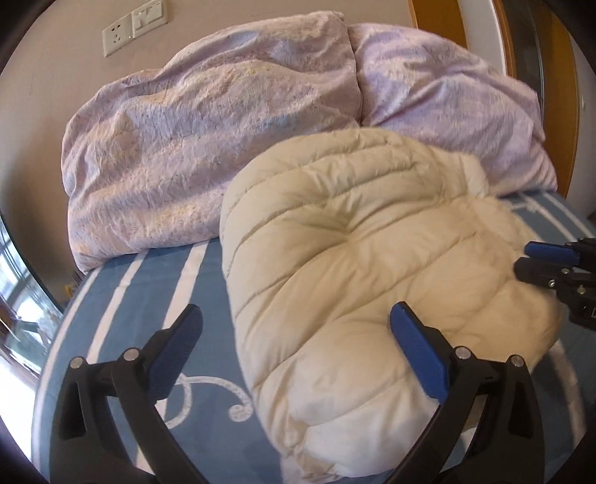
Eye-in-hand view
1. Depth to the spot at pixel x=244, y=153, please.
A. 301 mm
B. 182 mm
A.
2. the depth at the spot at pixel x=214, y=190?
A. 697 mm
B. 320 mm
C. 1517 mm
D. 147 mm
B.
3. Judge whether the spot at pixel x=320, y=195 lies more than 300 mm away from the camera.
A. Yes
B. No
B.
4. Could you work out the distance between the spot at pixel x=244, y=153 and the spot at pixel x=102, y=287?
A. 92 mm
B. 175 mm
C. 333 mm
C.
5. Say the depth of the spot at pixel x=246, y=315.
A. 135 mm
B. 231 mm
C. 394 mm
A.
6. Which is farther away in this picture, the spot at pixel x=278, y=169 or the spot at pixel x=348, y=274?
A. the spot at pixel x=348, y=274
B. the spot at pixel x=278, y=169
B.
